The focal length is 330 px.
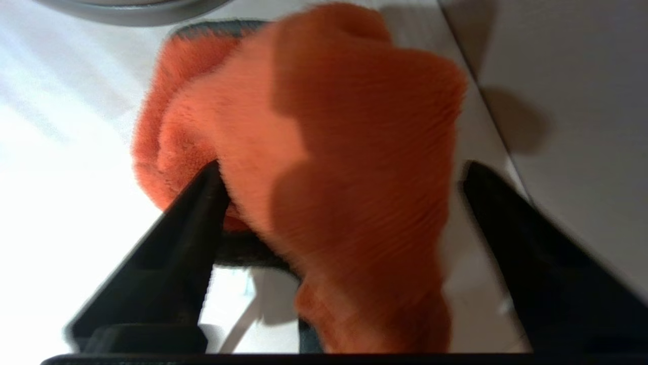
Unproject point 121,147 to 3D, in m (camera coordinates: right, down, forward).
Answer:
(-0.088, -0.015, 0.139)

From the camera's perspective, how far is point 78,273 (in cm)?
14.6

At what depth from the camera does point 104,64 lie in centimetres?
13.2

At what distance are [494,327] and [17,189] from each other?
24.4 cm

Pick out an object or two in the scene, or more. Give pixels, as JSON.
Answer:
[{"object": "cloth", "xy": [324, 151]}]

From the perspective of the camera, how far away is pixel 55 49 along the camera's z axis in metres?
0.13

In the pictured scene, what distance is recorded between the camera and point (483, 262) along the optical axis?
0.17 meters

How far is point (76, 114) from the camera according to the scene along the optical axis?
0.437 feet

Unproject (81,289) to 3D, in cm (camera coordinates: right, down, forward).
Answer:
(-11.2, 4.9, 14.8)

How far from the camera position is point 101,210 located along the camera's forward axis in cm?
14.2

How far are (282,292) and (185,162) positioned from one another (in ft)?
0.26

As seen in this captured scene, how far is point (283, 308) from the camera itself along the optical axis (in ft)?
0.53

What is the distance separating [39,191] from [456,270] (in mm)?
198

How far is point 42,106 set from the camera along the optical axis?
13.1cm
